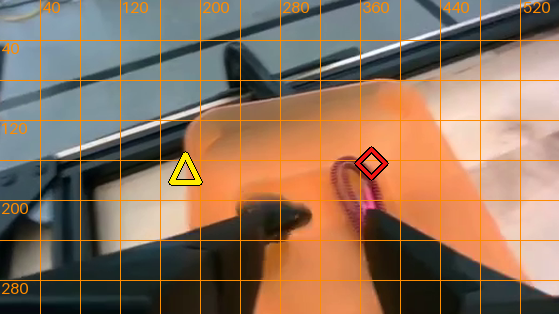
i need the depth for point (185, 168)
about 25.6 centimeters
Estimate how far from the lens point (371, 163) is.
about 23.6 centimeters
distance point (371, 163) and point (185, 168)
about 13.4 centimeters
